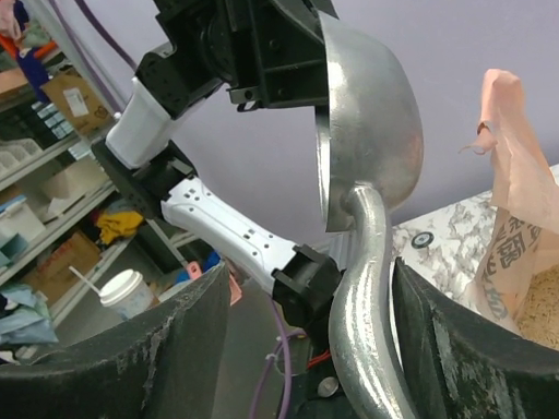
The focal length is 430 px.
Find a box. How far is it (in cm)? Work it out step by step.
Location: (52, 277)
Opposite edges: (38, 290), (92, 242)
Apparent span = √((92 − 38)² + (290 − 242)²) = 72 px
True span ≈ 37.0 cm
Depth = focal length × true span / apparent span = 430 × 37.0 / 72 = 221.0 cm
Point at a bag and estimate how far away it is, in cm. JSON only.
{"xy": [557, 282], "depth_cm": 42.5}
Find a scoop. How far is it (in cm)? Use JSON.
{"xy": [370, 127], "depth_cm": 15.7}
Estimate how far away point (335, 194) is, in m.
0.16
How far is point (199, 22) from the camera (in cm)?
34.5
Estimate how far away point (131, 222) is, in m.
2.57
